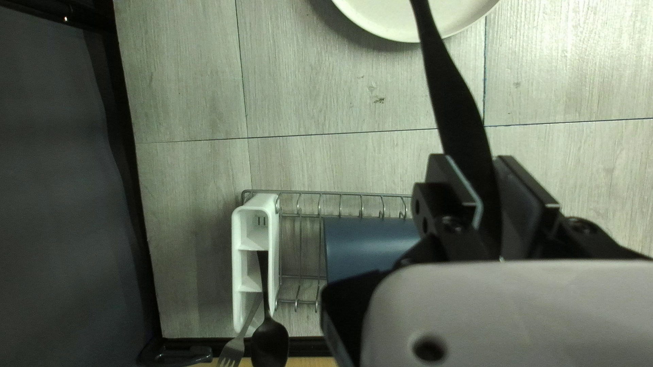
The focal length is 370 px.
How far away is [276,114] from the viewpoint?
482 mm

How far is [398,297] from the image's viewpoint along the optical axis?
0.246 ft

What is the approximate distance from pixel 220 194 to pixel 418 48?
1.058ft

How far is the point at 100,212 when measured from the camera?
0.485 metres

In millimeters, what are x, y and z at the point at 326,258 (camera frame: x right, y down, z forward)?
(3, 84, 411)

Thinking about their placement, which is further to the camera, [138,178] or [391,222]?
[138,178]

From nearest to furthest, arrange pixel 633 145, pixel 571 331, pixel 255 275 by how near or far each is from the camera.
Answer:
pixel 571 331, pixel 255 275, pixel 633 145

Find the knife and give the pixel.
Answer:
(469, 129)

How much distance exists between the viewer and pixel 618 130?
460 mm

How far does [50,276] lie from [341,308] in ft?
1.399

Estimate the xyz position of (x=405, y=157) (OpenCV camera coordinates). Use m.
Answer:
(0.108, -0.034, 0.481)

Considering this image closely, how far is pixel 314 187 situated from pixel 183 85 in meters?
0.219

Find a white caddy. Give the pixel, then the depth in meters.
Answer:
(274,234), 0.438 meters

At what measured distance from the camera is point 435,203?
132mm

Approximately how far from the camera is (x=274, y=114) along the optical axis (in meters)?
0.482

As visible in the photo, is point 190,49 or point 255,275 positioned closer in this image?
point 255,275

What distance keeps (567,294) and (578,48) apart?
1.612 ft

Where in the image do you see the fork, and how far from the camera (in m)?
(233,351), 0.414 m

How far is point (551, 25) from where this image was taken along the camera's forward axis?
0.443m

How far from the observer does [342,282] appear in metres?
0.105

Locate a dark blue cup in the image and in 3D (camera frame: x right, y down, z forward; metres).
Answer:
(370, 245), at (0.053, 0.070, 0.415)

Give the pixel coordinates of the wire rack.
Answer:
[338,197]
